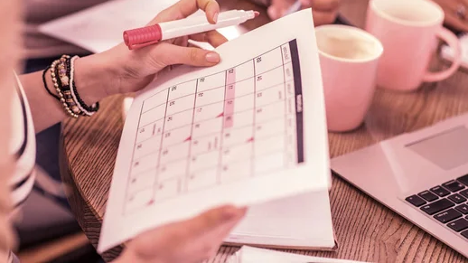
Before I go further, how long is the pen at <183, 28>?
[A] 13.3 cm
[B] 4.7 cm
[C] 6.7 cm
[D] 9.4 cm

[A]

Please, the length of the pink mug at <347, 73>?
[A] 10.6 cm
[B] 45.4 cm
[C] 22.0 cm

[A]

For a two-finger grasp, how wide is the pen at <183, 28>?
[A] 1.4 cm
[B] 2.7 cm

[A]

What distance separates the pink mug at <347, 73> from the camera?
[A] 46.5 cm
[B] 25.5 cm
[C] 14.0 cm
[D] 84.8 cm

[D]

